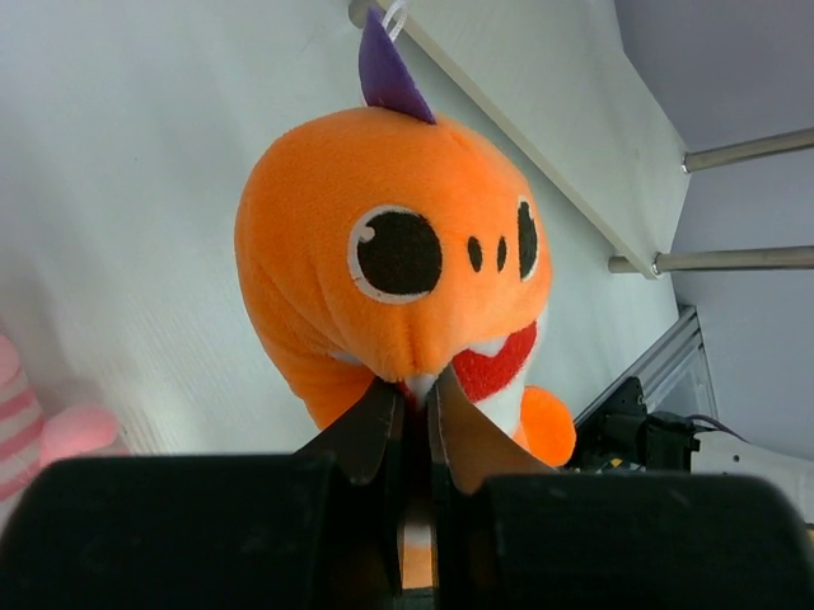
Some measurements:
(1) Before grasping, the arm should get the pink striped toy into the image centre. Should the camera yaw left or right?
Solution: left
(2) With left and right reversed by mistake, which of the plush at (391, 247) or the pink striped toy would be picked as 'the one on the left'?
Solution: the plush
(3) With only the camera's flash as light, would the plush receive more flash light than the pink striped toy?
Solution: yes
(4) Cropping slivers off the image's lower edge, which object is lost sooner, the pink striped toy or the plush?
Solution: the pink striped toy
